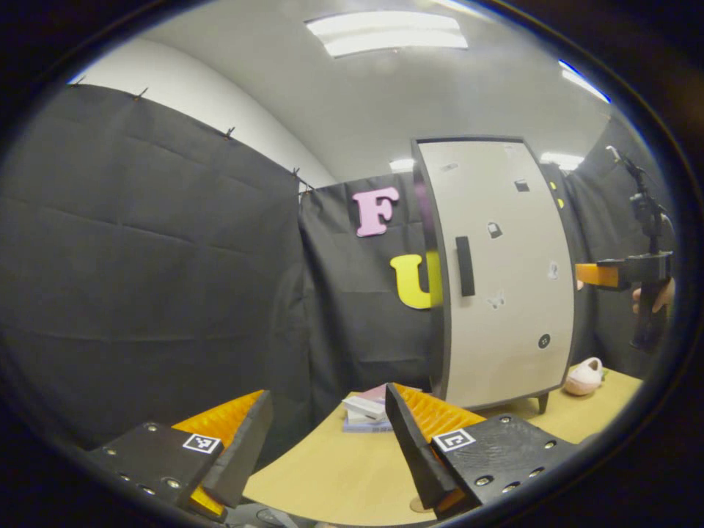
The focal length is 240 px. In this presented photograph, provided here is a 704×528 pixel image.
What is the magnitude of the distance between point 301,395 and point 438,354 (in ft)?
2.751

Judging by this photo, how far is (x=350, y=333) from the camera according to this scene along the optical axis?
3.682 feet

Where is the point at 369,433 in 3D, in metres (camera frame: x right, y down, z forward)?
(0.079, 0.596, 0.552)

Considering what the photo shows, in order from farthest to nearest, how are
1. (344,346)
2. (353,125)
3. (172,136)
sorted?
(353,125), (344,346), (172,136)

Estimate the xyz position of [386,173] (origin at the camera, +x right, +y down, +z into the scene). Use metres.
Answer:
(0.550, -1.551, 3.298)

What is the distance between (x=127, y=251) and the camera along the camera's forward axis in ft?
1.435

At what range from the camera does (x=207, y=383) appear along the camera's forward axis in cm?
60.5

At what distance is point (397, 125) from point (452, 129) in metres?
0.670

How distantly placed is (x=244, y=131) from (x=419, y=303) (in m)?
1.889

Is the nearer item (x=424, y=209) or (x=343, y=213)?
(x=424, y=209)

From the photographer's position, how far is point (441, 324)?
55.1 cm

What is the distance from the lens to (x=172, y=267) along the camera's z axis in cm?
59.6

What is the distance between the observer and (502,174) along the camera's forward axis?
49.8 centimetres

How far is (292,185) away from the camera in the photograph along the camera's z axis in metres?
1.433

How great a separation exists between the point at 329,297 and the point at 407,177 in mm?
968

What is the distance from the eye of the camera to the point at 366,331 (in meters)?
1.115

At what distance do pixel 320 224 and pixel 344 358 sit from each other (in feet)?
2.889

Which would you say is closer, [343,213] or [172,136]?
[172,136]

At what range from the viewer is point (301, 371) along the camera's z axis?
1064 mm

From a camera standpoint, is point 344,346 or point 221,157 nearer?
point 221,157

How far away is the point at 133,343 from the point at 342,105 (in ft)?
8.669

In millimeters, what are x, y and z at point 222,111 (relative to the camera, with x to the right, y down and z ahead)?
(-922, -1338, 1205)

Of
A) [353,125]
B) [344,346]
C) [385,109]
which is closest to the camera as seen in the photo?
[344,346]
